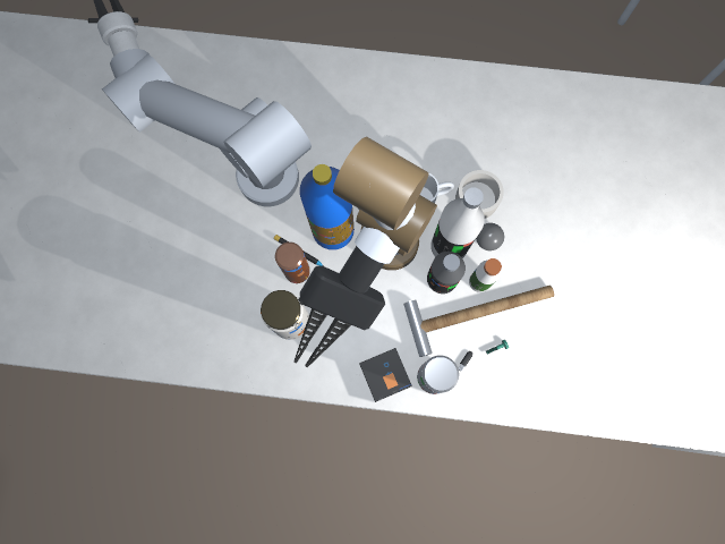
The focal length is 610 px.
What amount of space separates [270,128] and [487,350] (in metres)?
0.594

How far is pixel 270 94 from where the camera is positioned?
1.332 m

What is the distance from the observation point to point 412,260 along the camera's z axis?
124.1 centimetres

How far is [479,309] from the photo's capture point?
119.7 centimetres

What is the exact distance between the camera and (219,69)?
1346 mm

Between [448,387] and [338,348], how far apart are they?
248 mm

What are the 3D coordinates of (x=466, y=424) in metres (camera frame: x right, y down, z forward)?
(0.337, 0.495, 1.968)

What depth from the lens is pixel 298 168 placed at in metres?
1.293

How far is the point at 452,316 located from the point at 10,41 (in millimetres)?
1153

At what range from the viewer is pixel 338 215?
1.048m

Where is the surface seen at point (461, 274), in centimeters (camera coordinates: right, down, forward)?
(18.5, 0.5, 113.0)

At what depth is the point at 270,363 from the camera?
1.204 meters

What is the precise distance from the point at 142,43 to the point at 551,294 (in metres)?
1.042

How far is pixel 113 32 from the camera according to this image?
3.701ft

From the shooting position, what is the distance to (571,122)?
4.296 ft

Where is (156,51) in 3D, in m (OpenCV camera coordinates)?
(-0.458, -0.491, 1.357)

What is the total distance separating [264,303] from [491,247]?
0.461m

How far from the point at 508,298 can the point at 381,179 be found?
0.563m
